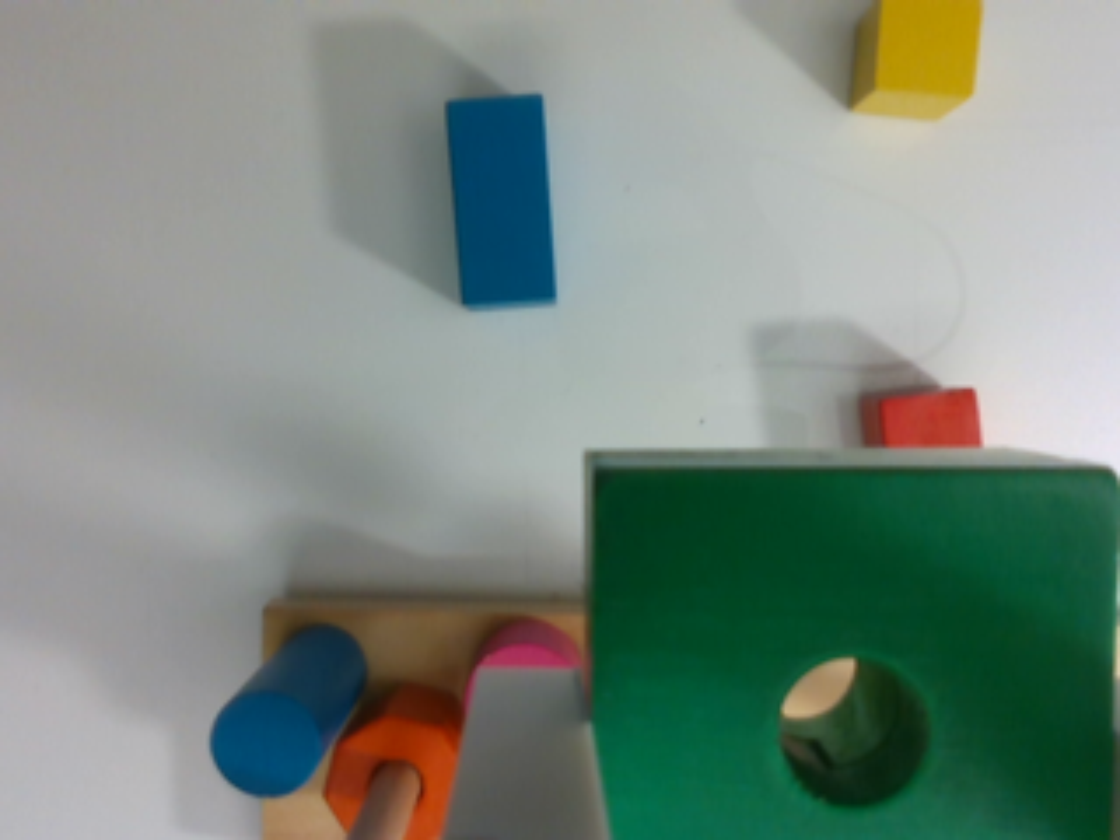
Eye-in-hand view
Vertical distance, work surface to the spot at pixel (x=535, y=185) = 1.1 in
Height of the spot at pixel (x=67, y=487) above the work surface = 0.0 in
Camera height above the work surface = 13.8 in
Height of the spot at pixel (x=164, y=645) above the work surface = 0.0 in
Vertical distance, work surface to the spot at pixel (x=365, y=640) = 0.8 in
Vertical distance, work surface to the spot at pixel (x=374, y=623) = 0.8 in
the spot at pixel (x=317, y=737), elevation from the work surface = 3.1 in
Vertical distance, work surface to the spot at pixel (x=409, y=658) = 0.8 in
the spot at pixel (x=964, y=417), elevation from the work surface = 1.1 in
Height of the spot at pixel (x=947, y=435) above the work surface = 1.1 in
